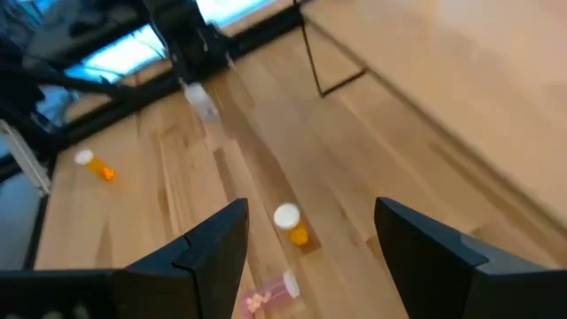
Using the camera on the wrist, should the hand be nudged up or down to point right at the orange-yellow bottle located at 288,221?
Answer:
down
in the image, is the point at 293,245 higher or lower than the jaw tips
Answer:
lower
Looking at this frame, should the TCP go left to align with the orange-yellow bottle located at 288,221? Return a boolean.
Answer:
true
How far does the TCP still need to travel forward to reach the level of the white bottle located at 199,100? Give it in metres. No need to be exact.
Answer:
0.39 meters
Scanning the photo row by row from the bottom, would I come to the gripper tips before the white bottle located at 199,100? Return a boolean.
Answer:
true
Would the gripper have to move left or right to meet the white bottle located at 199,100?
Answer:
left
